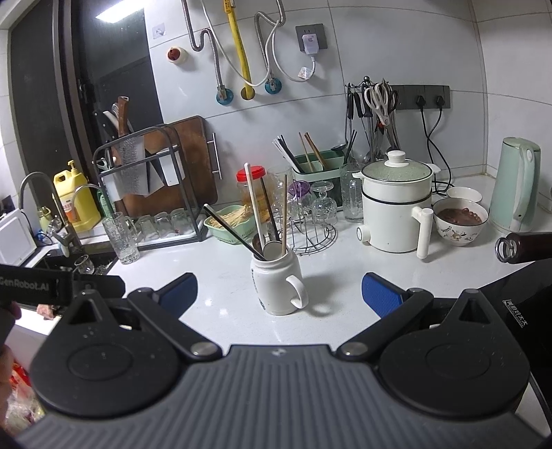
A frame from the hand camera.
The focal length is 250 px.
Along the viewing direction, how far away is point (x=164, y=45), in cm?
I'd estimate 65.7 cm.
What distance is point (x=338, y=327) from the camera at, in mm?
I'd estimate 404 mm.
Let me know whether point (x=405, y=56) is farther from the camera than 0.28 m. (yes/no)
Yes.
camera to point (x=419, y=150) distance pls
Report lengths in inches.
31.9 in, roughly.
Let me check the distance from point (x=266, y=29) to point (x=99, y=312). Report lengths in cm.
Somewhere around 82.9 cm.
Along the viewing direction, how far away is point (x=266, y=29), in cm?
It's roughly 64.0 cm from the lens.
